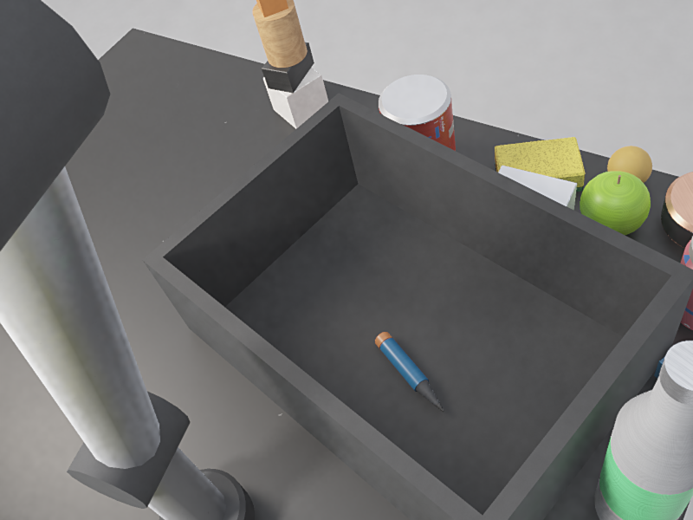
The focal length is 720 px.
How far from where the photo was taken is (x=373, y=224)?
775 mm

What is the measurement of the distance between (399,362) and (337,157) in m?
0.237

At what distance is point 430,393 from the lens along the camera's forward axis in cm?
63.3

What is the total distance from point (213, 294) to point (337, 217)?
0.163 metres

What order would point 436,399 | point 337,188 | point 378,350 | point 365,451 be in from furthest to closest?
point 337,188, point 378,350, point 436,399, point 365,451

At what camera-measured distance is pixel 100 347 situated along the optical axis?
1.008ft

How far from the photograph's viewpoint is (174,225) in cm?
83.1

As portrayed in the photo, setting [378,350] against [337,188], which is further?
[337,188]

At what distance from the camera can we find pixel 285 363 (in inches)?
21.86

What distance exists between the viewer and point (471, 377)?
64.8cm

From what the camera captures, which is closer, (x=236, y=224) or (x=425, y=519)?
(x=425, y=519)

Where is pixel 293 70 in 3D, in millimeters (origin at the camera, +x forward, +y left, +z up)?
(837, 62, 221)

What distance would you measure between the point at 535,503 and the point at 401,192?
356mm

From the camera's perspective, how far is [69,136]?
206 millimetres

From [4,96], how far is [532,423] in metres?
0.527

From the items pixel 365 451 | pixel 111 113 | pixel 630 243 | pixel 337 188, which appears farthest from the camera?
pixel 111 113

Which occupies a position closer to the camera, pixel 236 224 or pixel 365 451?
pixel 365 451

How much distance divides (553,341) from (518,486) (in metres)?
0.214

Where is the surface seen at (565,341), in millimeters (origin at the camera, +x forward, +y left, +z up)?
(652, -199, -74)

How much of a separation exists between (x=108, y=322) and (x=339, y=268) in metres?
0.454

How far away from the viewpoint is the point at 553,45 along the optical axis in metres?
2.303

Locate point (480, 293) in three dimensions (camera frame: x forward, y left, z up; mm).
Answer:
(699, -130, -32)

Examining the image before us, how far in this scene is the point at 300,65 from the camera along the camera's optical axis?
848 mm
